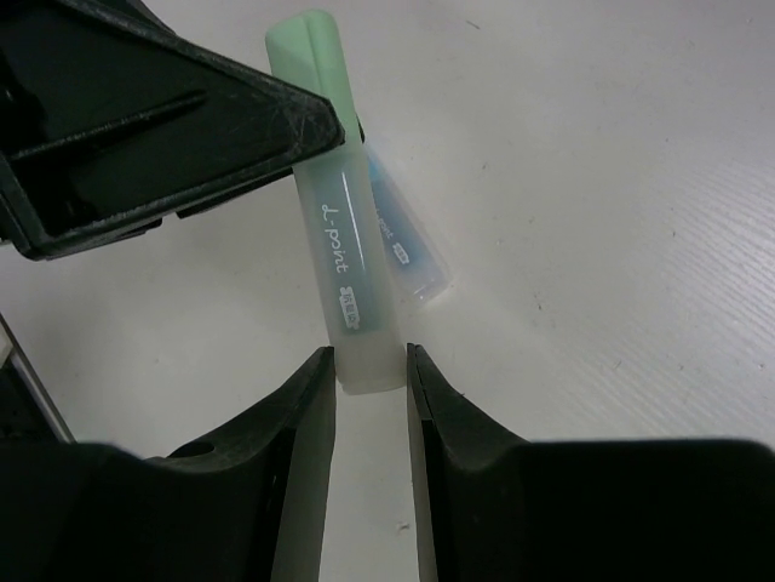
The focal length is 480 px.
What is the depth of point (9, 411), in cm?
41.7
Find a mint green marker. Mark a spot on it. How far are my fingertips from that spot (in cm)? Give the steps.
Where the fingertips would meet: at (373, 356), depth ≈ 14.9 cm
Mint green marker: at (305, 51), depth ≈ 14.1 cm
Ahead = object depth - fingertip depth = 14.1 - 14.9 = -0.8 cm
Right of the fingertips ≈ -2.0 cm
Down from the fingertips ≈ -9.1 cm
Distance = sqrt(ahead^2 + right^2 + down^2) = sqrt((-0.8)^2 + (-2.0)^2 + (-9.1)^2) = 9.4 cm
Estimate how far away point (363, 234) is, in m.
0.146
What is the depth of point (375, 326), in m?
0.148
